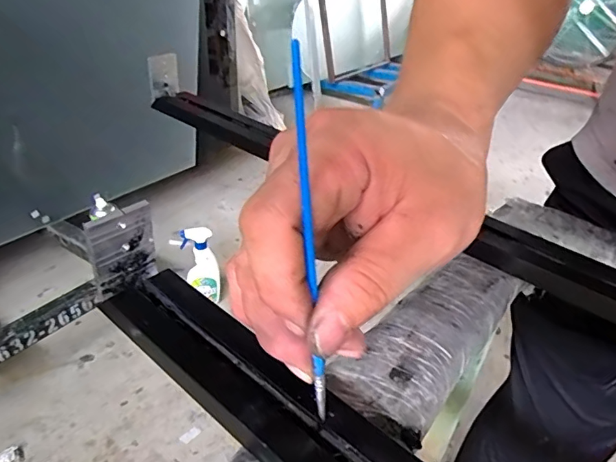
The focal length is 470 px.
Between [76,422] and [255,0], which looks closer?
[76,422]

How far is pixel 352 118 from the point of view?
0.170 m

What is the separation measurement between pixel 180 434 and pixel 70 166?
121.6 cm

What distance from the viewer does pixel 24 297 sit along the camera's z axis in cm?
139.0

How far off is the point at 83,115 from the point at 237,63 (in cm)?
66.9

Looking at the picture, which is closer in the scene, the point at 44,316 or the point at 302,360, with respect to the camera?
the point at 302,360

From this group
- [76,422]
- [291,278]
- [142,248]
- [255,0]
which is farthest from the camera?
[255,0]

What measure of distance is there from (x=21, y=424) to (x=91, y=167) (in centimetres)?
109.5

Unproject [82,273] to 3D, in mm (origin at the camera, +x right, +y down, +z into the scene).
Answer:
(-731, 137, 1527)

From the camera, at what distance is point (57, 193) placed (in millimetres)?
1789

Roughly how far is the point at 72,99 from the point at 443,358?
183.1cm

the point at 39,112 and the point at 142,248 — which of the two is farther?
the point at 39,112

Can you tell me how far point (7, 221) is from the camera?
63.24 inches

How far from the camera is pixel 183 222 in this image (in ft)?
5.769

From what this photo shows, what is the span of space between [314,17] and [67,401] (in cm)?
230.5

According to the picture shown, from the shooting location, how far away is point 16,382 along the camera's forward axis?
114.8 cm

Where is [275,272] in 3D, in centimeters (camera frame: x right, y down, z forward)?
(-1.1, 1.4, 15.7)

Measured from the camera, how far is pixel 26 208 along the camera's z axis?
1.690m

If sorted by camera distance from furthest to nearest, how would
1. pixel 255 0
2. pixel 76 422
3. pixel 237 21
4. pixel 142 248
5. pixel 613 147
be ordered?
pixel 255 0 > pixel 237 21 > pixel 76 422 > pixel 613 147 > pixel 142 248

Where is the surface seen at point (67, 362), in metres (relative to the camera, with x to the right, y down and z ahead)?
(-0.613, 0.336, 1.201)

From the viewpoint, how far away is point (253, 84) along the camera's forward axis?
7.205 ft

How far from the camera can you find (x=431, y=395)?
0.830 feet

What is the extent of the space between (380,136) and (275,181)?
4.4 cm
